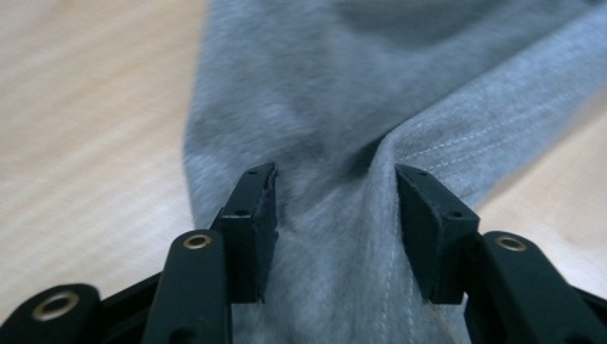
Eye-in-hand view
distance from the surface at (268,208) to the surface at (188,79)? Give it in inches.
3.5 in
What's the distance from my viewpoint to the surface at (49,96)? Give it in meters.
0.141 m
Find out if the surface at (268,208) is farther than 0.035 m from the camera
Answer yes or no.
Yes
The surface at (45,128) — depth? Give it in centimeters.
13.4 cm
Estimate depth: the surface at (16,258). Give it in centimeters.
11.3 cm
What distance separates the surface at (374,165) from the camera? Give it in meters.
0.099 m
